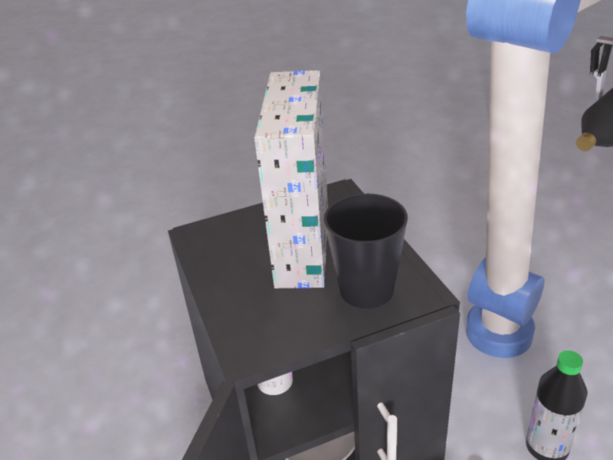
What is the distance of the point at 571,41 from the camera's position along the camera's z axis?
209.3 cm

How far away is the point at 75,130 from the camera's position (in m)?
1.831

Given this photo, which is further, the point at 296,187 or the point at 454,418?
the point at 454,418

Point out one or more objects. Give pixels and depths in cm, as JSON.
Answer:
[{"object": "cup", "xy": [366, 260], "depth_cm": 68.1}, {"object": "bottle", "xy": [557, 409], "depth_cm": 83.9}, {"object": "box", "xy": [293, 178], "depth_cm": 67.8}]

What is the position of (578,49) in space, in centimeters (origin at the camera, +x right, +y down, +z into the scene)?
(86.5, -57.5, 204.0)

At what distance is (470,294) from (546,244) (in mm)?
340

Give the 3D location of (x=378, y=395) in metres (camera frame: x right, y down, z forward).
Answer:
(0.085, 0.194, 0.752)

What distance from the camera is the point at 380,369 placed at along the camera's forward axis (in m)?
0.725

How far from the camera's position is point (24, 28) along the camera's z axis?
8.433 ft

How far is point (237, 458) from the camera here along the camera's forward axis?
2.309 ft

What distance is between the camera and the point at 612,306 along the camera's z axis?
1.144m

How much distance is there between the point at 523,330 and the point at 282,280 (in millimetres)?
503

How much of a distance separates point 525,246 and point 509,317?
14.3 cm

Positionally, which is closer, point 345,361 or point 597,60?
point 345,361

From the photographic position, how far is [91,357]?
44.56 inches

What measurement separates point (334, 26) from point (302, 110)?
69.90 inches

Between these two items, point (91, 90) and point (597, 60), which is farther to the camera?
point (91, 90)

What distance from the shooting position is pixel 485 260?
41.16 inches
